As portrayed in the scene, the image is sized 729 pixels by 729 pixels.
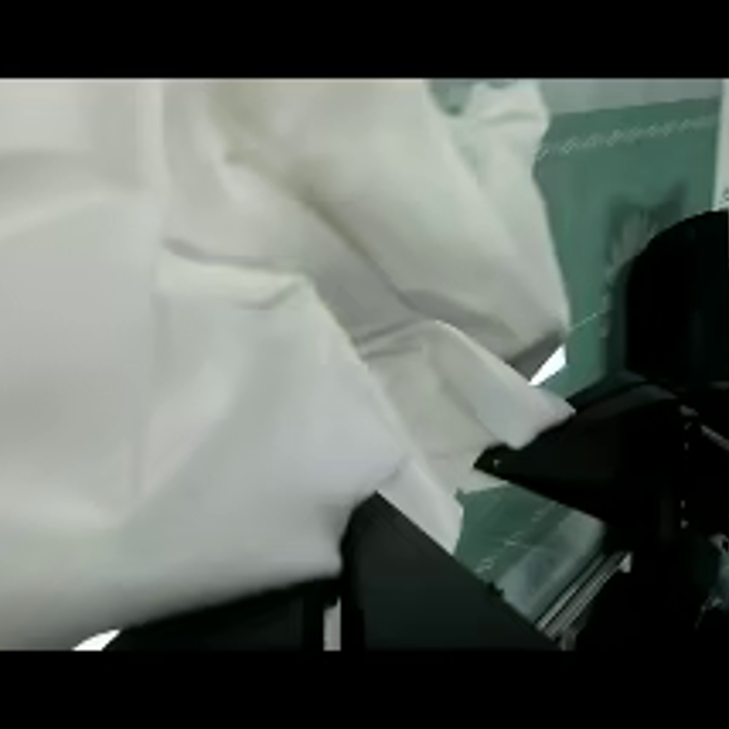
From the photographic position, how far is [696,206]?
2.276ft

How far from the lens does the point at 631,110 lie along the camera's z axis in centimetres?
56.6

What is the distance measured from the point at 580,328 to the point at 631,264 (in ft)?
0.299

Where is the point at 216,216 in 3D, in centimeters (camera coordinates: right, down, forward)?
(-5.2, -5.2, 28.9)

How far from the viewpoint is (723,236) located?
680 mm

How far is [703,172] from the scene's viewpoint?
698 mm

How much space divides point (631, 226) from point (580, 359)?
0.113m

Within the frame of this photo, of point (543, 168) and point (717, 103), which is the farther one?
point (717, 103)

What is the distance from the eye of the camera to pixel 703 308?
65.6 cm

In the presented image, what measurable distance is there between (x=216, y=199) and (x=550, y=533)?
354 millimetres

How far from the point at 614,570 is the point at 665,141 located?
1.076 ft

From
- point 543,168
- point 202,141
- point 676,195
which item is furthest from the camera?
point 676,195

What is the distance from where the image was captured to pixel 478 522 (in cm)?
46.9

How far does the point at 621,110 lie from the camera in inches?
21.76

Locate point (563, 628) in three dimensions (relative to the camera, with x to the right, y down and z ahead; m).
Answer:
(0.139, 0.185, 0.572)

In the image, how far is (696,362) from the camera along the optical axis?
0.652 meters

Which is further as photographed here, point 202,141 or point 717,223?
point 717,223

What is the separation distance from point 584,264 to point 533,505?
16.0 centimetres

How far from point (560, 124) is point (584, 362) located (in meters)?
0.162

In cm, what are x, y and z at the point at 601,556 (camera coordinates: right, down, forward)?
(17.8, 14.5, 61.9)

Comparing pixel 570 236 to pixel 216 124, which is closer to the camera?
pixel 216 124

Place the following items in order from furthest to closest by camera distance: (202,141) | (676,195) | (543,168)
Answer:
(676,195), (543,168), (202,141)

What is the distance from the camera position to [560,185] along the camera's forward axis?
494 mm
